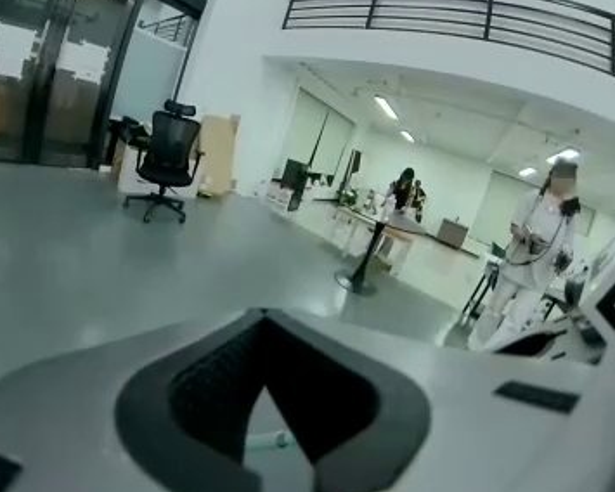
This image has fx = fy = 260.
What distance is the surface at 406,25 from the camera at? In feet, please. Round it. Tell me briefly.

Somewhere near 8 ft.

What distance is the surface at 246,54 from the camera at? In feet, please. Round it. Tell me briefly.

Somewhere near 11 ft.

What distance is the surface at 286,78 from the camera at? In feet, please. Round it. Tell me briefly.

Somewhere near 14 ft.

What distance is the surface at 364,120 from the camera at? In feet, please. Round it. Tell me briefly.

Somewhere near 18 ft.

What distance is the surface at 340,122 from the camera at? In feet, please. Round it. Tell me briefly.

Somewhere near 18 ft.

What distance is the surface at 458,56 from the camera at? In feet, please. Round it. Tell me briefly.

Somewhere near 7 ft.

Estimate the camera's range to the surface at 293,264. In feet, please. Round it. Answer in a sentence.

The depth is 9 ft.

